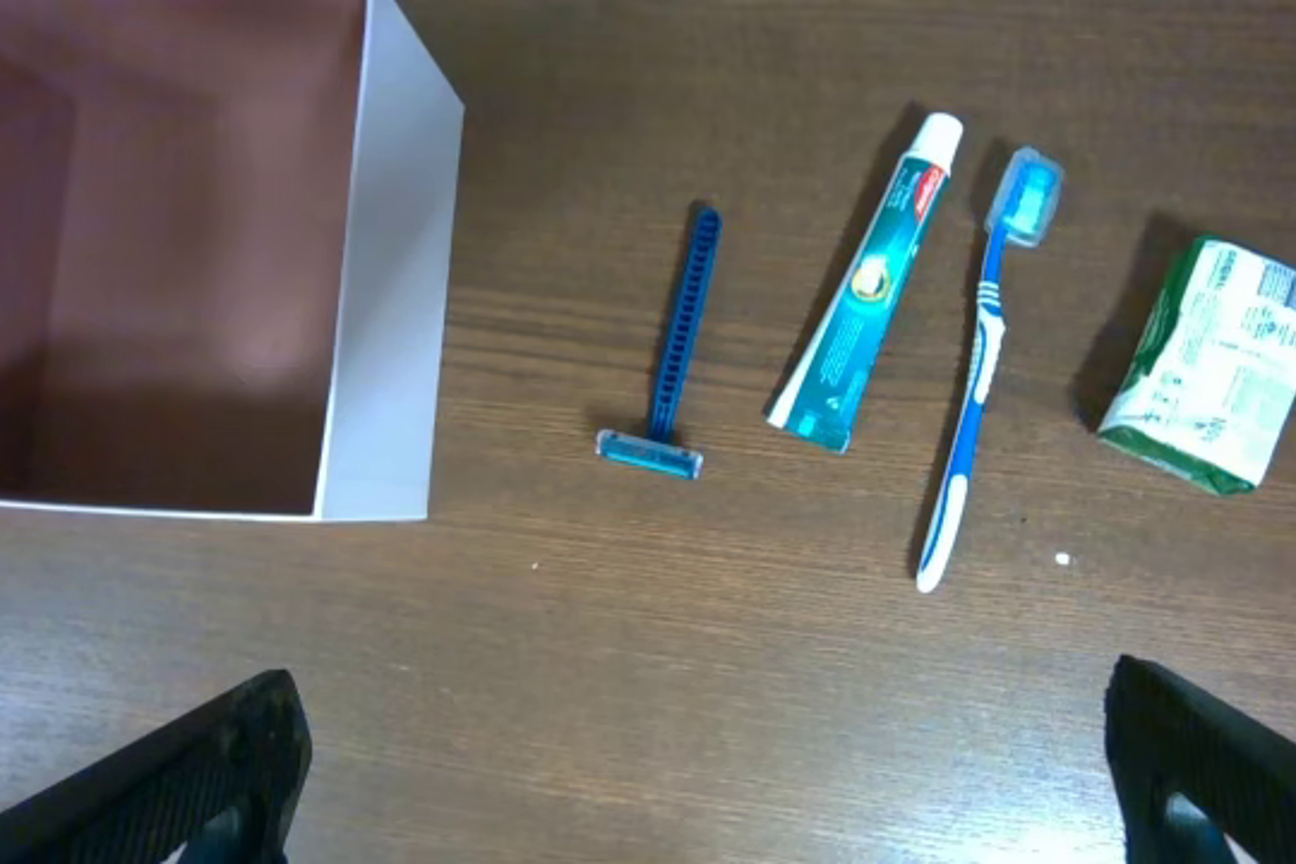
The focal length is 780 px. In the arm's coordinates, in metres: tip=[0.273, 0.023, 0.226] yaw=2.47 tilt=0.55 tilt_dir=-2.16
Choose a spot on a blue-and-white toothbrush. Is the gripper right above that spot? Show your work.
Blue-and-white toothbrush: pixel (980, 361)
Where the gripper would land: (709, 580)
Error right in the picture ≈ 0.111 m
Error up in the picture ≈ 0.091 m
Picture right, in the arm's axes = (cos(yaw), sin(yaw)) = (cos(2.47), sin(2.47)) = (-0.783, 0.622)
Picture up, in the arm's axes = (-sin(yaw), cos(yaw)) = (-0.622, -0.783)
Move = error right × picture right + error up × picture up = 0.111 × (-0.783, 0.622) + 0.091 × (-0.622, -0.783) = (-0.144, -0.002) m
New position = tip + move = (0.273, 0.023) + (-0.144, -0.002) = (0.129, 0.021) m
Distance to move = √((-0.144)² + (-0.002)²) = 0.144 m
Lined up (within 0.02 m)? 0.144 ≥ 0.02, so no
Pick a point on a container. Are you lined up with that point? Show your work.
Container: pixel (385, 286)
Where the gripper would land: (709, 580)
Error right in the picture ≈ -0.119 m
Error up in the picture ≈ 0.110 m
Picture right, in the arm's axes = (cos(yaw), sin(yaw)) = (cos(2.47), sin(2.47)) = (-0.783, 0.622)
Picture up, in the arm's axes = (-sin(yaw), cos(yaw)) = (-0.622, -0.783)
Move = error right × picture right + error up × picture up = -0.119 × (-0.783, 0.622) + 0.110 × (-0.622, -0.783) = (0.025, -0.160) m
New position = tip + move = (0.273, 0.023) + (0.025, -0.160) = (0.298, -0.137) m
Distance to move = √(0.025² + (-0.160)²) = 0.162 m
Lined up (within 0.02 m)? 0.162 ≥ 0.02, so no
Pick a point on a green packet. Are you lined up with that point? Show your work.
Green packet: pixel (1218, 361)
Where the gripper would land: (709, 580)
Error right in the picture ≈ 0.195 m
Error up in the picture ≈ 0.086 m
Picture right, in the arm's axes = (cos(yaw), sin(yaw)) = (cos(2.47), sin(2.47)) = (-0.783, 0.622)
Picture up, in the arm's axes = (-sin(yaw), cos(yaw)) = (-0.622, -0.783)
Move = error right × picture right + error up × picture up = 0.195 × (-0.783, 0.622) + 0.086 × (-0.622, -0.783) = (-0.206, 0.054) m
New position = tip + move = (0.273, 0.023) + (-0.206, 0.054) = (0.067, 0.077) m
Distance to move = √((-0.206)² + 0.054²) = 0.213 m
Lined up (within 0.02 m)? 0.213 ≥ 0.02, so no
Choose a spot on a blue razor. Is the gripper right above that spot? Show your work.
Blue razor: pixel (673, 349)
Where the gripper would land: (709, 580)
Error right in the picture ≈ -0.017 m
Error up in the picture ≈ 0.098 m
Picture right, in the arm's axes = (cos(yaw), sin(yaw)) = (cos(2.47), sin(2.47)) = (-0.783, 0.622)
Picture up, in the arm's axes = (-sin(yaw), cos(yaw)) = (-0.622, -0.783)
Move = error right × picture right + error up × picture up = -0.017 × (-0.783, 0.622) + 0.098 × (-0.622, -0.783) = (-0.048, -0.087) m
New position = tip + move = (0.273, 0.023) + (-0.048, -0.087) = (0.225, -0.064) m
Distance to move = √((-0.048)² + (-0.087)²) = 0.099 m
Lined up (within 0.02 m)? 0.099 ≥ 0.02, so no
